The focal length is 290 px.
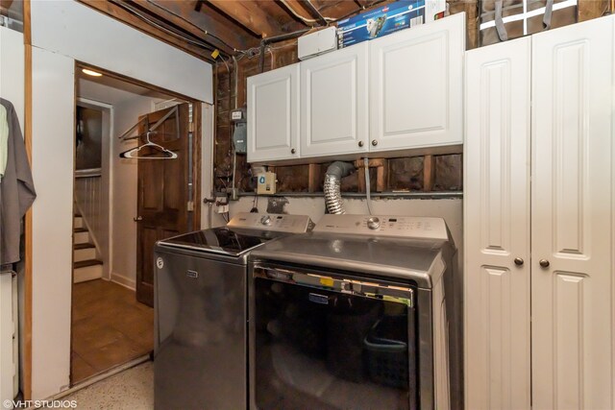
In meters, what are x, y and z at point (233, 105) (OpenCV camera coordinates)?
(-0.67, -0.90, 2.57)

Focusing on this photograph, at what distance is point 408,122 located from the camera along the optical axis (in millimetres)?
1477

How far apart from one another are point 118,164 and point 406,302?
418cm

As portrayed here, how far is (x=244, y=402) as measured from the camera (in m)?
1.33

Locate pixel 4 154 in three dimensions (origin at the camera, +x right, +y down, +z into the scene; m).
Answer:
(-1.57, -0.26, 1.47)

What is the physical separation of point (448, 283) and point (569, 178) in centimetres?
61

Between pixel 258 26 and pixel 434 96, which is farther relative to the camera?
pixel 258 26

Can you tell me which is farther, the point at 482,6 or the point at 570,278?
the point at 482,6

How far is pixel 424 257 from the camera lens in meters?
1.10

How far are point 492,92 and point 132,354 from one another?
9.55 ft

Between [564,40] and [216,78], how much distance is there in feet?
8.02

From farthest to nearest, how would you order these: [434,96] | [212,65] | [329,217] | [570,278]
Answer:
[212,65] → [329,217] → [434,96] → [570,278]

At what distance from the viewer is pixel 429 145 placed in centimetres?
143

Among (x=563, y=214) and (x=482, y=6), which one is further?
(x=482, y=6)

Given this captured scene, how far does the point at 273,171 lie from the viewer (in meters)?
2.32

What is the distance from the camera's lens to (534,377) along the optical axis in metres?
1.15

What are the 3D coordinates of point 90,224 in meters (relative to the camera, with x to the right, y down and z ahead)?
(-3.24, 0.29, 4.27)

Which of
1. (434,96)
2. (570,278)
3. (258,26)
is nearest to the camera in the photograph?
(570,278)

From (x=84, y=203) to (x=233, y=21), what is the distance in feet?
12.4

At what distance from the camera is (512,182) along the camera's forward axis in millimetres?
1189

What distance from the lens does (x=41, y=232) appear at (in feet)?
5.48

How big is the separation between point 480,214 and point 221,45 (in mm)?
2351

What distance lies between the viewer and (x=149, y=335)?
252 centimetres
